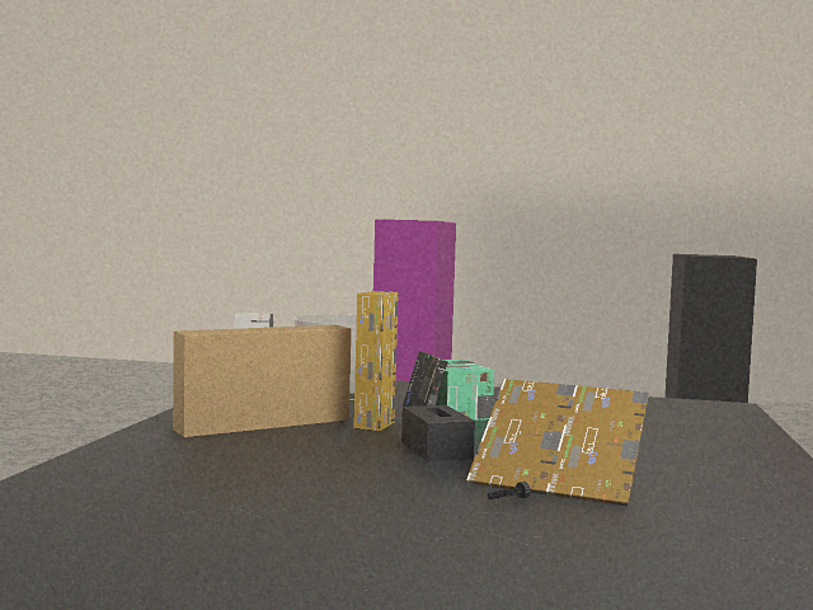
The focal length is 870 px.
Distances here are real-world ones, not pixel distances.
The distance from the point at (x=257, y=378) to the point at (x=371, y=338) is 0.139 m.
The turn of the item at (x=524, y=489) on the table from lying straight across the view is 35 degrees.
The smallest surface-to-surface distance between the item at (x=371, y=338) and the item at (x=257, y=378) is 0.021 m.
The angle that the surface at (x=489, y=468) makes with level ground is 33 degrees.
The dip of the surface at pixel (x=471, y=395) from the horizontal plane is 90 degrees.
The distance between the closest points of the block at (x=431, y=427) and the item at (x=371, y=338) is 0.055 m.
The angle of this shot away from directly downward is 85 degrees.
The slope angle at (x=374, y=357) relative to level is 90 degrees.
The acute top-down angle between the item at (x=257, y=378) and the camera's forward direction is 58 degrees.
